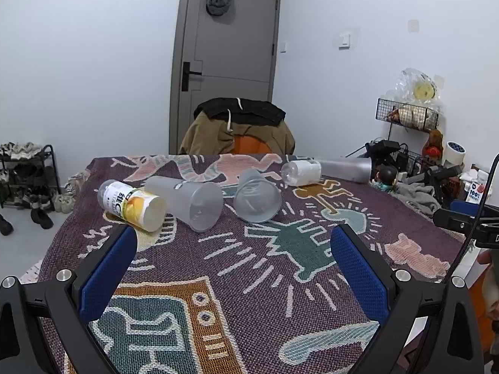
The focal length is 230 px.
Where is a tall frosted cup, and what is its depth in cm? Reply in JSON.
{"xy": [347, 169], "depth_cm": 64.2}
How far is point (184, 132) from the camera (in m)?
1.858
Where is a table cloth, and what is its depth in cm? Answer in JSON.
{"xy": [193, 272], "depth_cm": 28.5}
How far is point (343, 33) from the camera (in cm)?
113.3
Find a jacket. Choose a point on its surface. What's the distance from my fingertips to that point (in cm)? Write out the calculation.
Where the fingertips would meet: at (232, 217), depth ≈ 13.1 cm
Jacket: at (238, 131), depth ≈ 126.0 cm
Forward = object depth − fingertip depth = 126.0 − 13.1 = 112.9 cm
Right of the fingertips ≈ 3.1 cm
Down from the fingertips ≈ -17.5 cm
Total distance = √(forward² + right² + down²) = √(112.9² + 3.1² + (-17.5)²) = 114.3 cm
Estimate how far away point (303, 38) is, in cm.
150.6
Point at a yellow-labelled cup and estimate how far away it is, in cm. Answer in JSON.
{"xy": [134, 203], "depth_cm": 34.4}
